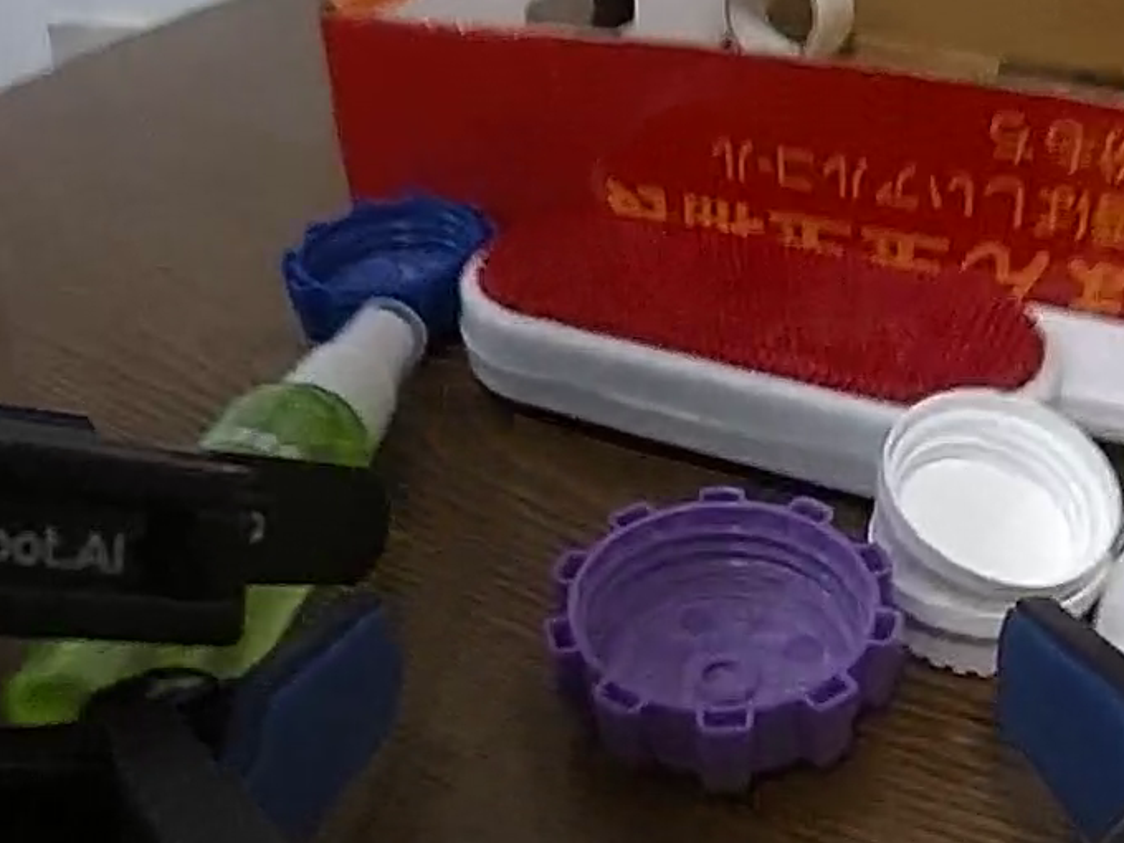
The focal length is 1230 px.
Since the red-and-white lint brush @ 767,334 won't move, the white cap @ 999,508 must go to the left in the image to meet it.
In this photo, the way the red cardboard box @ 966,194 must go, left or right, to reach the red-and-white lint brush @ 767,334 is left.
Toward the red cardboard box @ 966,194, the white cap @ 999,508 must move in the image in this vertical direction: up.
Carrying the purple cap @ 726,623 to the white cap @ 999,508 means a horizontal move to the right in the frame.
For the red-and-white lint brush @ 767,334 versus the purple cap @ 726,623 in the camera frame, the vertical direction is up.
